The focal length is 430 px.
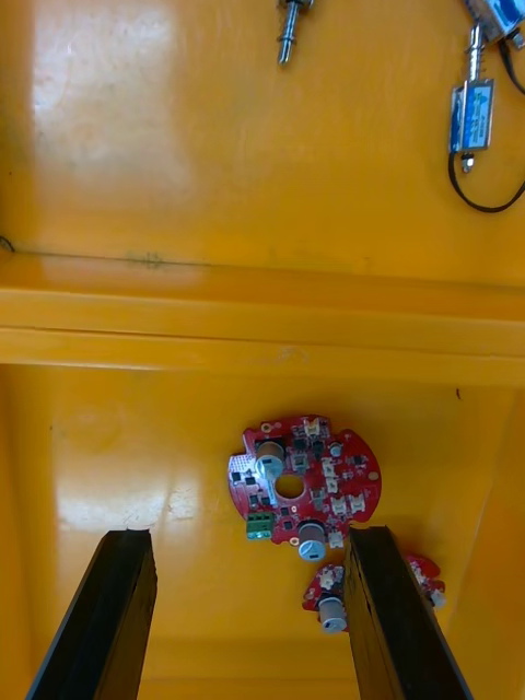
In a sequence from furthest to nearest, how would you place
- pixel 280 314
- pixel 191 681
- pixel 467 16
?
pixel 191 681 > pixel 467 16 > pixel 280 314

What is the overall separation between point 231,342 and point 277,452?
9.5cm

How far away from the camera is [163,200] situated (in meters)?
0.217

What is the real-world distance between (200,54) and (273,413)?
0.189 m

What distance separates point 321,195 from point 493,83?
0.293 feet

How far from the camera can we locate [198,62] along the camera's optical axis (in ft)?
0.652

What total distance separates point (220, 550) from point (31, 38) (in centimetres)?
30.1

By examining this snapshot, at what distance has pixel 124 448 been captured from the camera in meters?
0.257

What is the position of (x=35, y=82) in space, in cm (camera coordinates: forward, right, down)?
(19.8, -10.1, -12.0)

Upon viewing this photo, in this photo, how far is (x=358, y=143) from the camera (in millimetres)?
213

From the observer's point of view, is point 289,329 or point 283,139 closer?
point 289,329

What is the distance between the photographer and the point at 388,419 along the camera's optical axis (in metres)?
0.259

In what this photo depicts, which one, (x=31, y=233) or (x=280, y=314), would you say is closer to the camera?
(x=280, y=314)

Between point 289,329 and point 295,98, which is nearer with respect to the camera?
point 289,329

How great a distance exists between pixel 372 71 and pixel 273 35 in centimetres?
4.9

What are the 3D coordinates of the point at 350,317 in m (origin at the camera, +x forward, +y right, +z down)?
(0.173, 0.040, -0.009)

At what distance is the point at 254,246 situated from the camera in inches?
8.89

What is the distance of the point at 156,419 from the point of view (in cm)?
25.2

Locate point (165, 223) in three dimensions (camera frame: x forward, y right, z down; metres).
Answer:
(0.220, -0.044, -0.059)

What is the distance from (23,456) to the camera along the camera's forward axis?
0.837 feet

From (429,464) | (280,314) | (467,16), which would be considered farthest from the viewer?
(429,464)

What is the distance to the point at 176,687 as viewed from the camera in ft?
1.034

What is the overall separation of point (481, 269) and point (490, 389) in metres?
0.074
